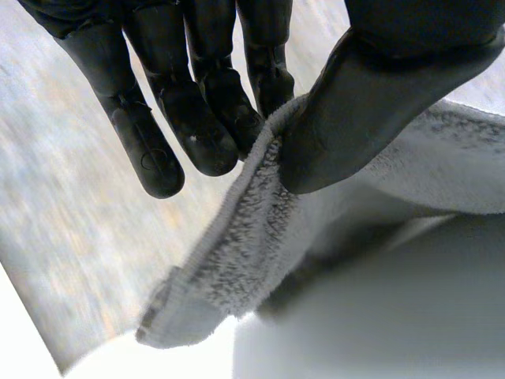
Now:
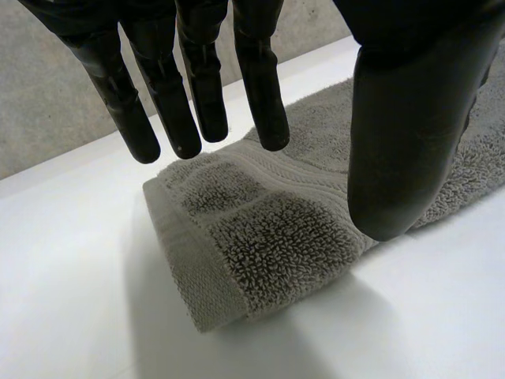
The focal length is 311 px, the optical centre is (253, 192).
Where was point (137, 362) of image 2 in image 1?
out of view
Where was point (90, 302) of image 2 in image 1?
out of view
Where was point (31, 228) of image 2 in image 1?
out of view
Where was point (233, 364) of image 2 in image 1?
out of view
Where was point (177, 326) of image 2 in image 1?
out of view
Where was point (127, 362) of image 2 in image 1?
out of view
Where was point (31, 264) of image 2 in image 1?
out of view
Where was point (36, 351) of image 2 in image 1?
out of view
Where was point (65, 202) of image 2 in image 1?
out of view
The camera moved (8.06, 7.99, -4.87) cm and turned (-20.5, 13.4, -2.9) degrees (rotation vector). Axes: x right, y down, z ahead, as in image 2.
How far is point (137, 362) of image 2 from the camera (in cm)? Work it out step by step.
In image 1: out of view, so can't triangulate
Depth ≈ 20.2 cm
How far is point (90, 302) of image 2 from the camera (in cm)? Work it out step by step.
In image 1: out of view, so can't triangulate
Depth ≈ 24.7 cm
